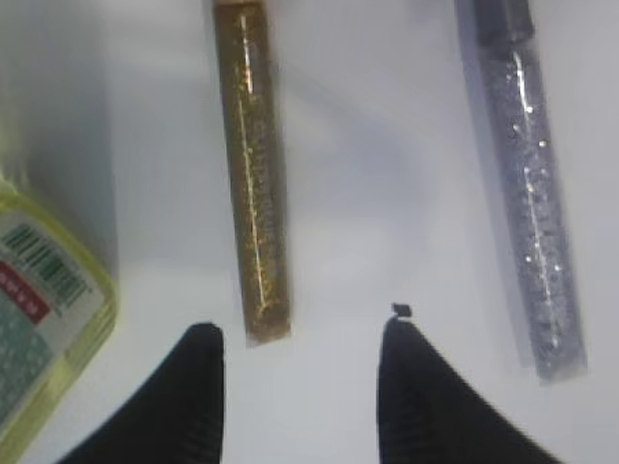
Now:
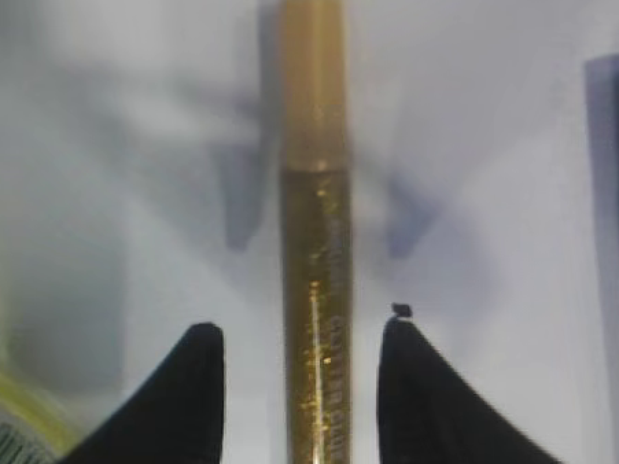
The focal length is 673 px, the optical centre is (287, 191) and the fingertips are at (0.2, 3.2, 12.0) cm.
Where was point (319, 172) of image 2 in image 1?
[240, 3]
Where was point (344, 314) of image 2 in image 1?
[267, 121]
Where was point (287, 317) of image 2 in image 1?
[226, 128]
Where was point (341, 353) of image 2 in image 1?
[265, 152]
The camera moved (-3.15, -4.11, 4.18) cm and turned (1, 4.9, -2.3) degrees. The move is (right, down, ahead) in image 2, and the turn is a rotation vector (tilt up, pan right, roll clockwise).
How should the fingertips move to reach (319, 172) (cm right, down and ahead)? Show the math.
Match in image 1: (240, 3)
Lens distortion: small
Without the rotation = (240, 3) rotated by (-1, -4.9, 2.3) degrees = (189, 11)
Shift in y = 11 - 172 = -161 px
Pixels from centre = 11 - 191 = -180 px
Depth = (focal length · move down - pixels from centre · move ahead) / shift = (673 · (-4.11) - (-180) · 4.18) / (-161) = (-2766.03 - (-752.4)) / (-161) = -2013.63 / (-161) = 12.5 cm
Right of the camera = (x - centre x) · depth / focal length = (319 - 287) · 12.5 / 673 = 0.6 cm
Down from the camera = (y - centre y) · depth / focal length = (172 - 191) · 12.5 / 673 = -0.4 cm
From the fingertips = (right, down, depth) - fingertips = (0.6, -0.4, 12.5) - (0.2, 3.2, 12.0) = (0.4, -3.6, 0.5) cm
Between the fingers? no
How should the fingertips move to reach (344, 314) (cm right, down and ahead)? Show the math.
Match in image 1: (267, 121)
Lens distortion: small
Without the rotation = (267, 121) rotated by (-1, -4.9, 2.3) degrees = (212, 131)
Shift in y = 131 - 314 = -183 px
Pixels from centre = 131 - 191 = -60 px
Depth = (focal length · move down - pixels from centre · move ahead) / shift = (673 · (-4.11) - (-60) · 4.18) / (-183) = (-2766.03 - (-250.8)) / (-183) = -2515.23 / (-183) = 13.7 cm
Right of the camera = (x - centre x) · depth / focal length = (344 - 287) · 13.7 / 673 = 1.2 cm
Down from the camera = (y - centre y) · depth / focal length = (314 - 191) · 13.7 / 673 = 2.5 cm
From the fingertips = (right, down, depth) - fingertips = (1.2, 2.5, 13.7) - (0.2, 3.2, 12.0) = (1.0, -0.7, 1.7) cm
Between the fingers? no
